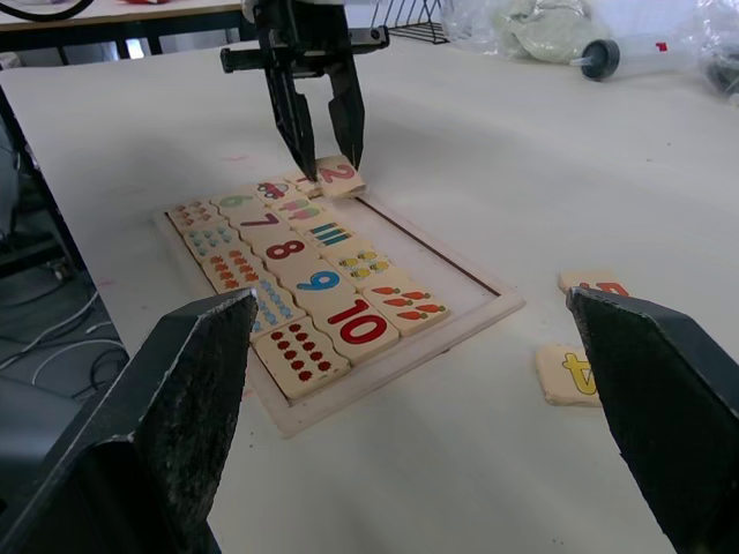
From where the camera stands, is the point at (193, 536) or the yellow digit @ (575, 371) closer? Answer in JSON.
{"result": "point at (193, 536)"}

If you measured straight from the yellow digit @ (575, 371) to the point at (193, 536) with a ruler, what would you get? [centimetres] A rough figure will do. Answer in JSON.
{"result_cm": 16}

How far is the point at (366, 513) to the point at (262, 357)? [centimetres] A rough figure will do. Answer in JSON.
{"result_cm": 8}

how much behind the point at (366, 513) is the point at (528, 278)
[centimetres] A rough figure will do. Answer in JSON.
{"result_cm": 10}

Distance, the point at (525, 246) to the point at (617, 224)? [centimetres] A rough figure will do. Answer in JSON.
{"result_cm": 7}

